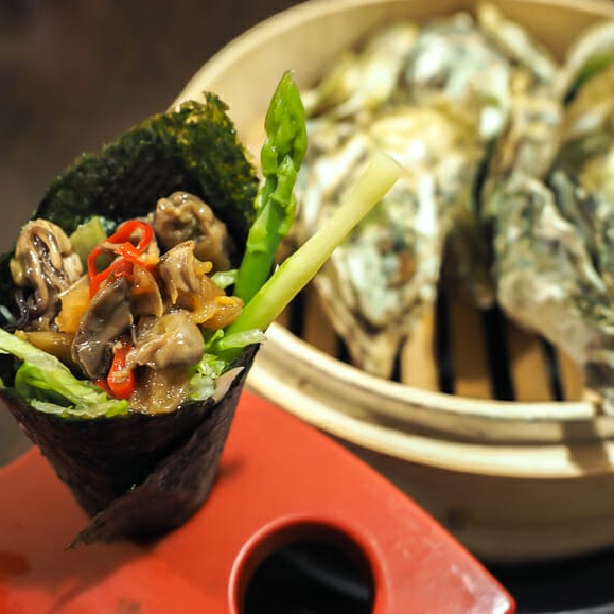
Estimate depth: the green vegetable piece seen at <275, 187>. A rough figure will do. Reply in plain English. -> 263 mm.
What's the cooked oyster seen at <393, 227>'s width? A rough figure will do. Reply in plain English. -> That'd be about 58 mm.
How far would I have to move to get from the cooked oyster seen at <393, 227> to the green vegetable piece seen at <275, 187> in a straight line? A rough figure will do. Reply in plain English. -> Roughly 154 mm in a straight line.
